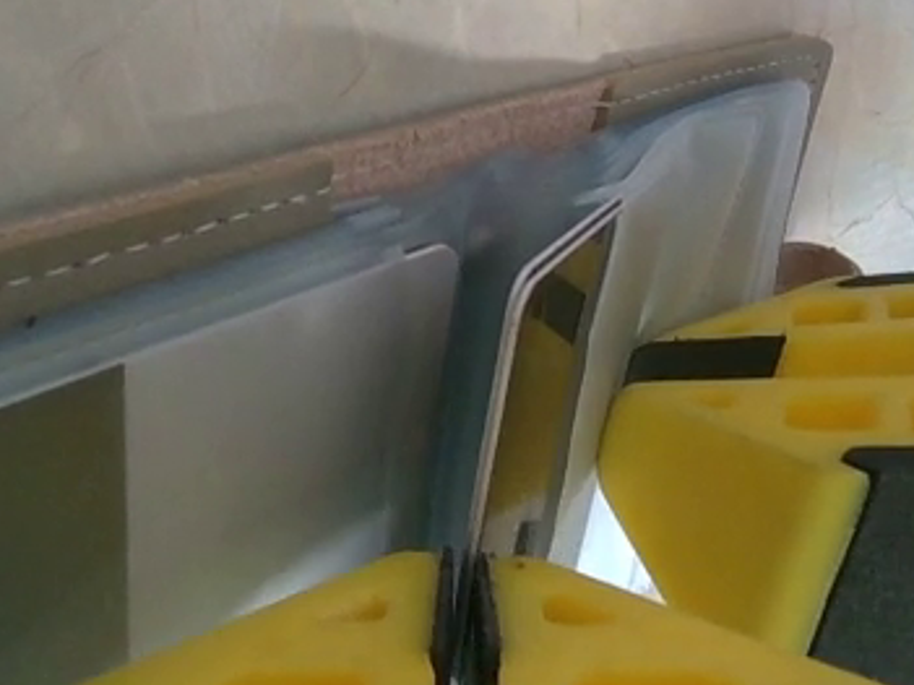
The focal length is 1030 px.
- How far past the fingertips, in the pointing direction, is the thin credit card at (x=550, y=350)? Reply in plain English.
- 0.029 metres along the approach axis.
- the move, not forward, that aims the claw at the thin credit card at (x=550, y=350)? Reply in plain English.
- Adjust 0.010 metres right and 0.009 metres up.
